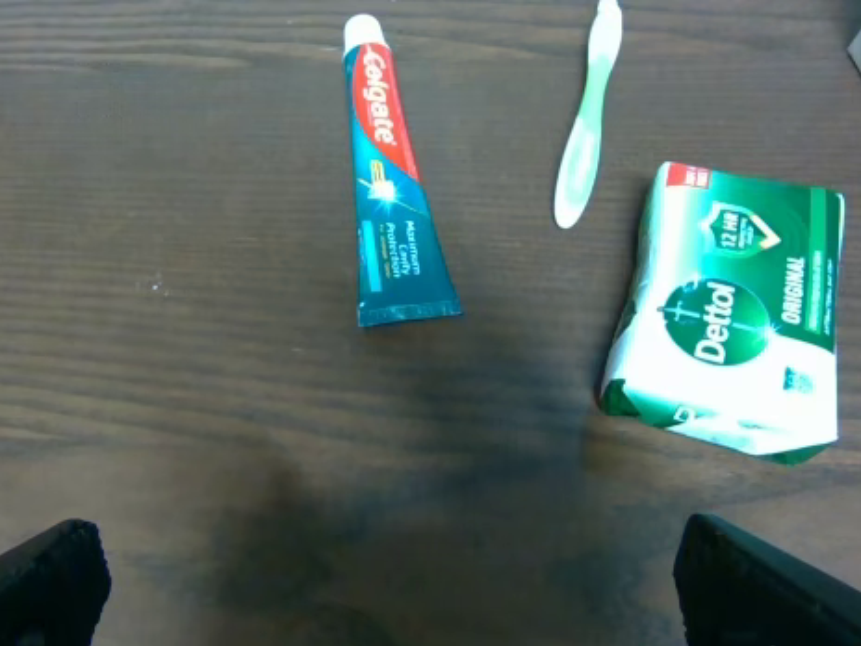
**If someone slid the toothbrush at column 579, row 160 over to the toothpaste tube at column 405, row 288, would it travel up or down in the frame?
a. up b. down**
b

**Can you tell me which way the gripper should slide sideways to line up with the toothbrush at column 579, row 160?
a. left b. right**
b

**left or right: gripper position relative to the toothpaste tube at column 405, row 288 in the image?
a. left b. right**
a

